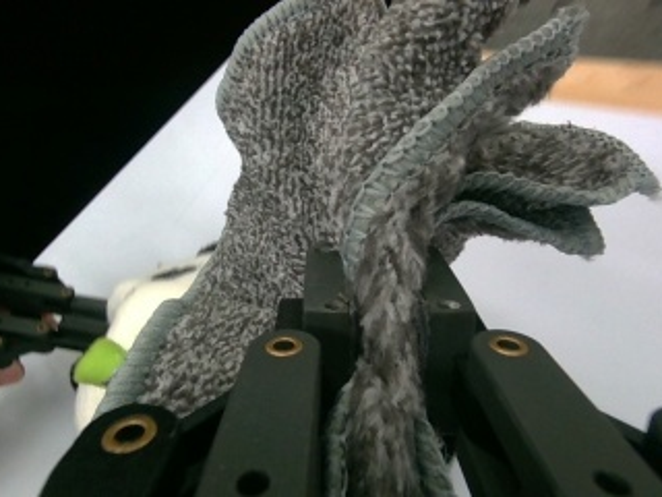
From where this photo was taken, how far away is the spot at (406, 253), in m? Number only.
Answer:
0.083
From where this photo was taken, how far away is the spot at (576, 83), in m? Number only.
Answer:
0.358
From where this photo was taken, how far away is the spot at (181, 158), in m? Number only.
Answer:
0.501
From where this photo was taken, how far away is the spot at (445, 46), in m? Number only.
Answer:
0.094
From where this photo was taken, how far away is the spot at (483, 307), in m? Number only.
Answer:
0.267
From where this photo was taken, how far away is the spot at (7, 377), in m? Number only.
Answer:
0.304
